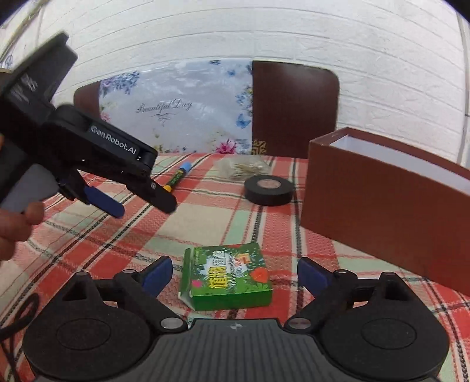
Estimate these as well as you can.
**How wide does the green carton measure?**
Just about 6.9 centimeters.

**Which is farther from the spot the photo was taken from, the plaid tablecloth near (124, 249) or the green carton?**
The plaid tablecloth is deeper.

